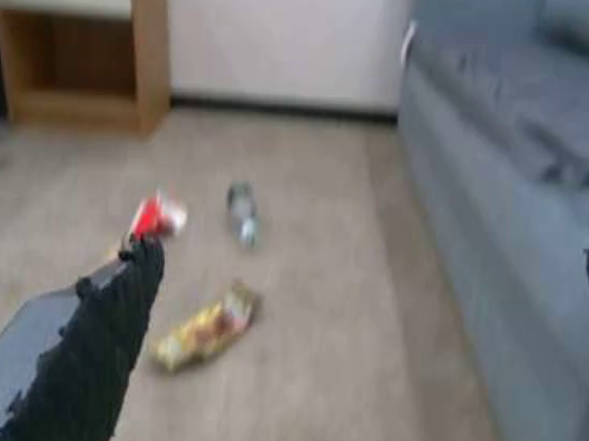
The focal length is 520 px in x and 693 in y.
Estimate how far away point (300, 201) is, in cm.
133.8
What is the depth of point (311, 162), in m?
1.567
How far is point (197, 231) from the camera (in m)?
1.160
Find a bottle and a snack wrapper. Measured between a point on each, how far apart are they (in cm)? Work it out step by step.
Bottle: at (239, 194), depth ≈ 117.4 cm
Snack wrapper: at (218, 325), depth ≈ 86.9 cm
Gap across the image ≈ 19.4 cm
Depth gap = 117.4 - 86.9 = 30.5 cm
Total distance = √(gap across the image² + depth gap²) = √(19.4² + 30.5²) = 36.1 cm
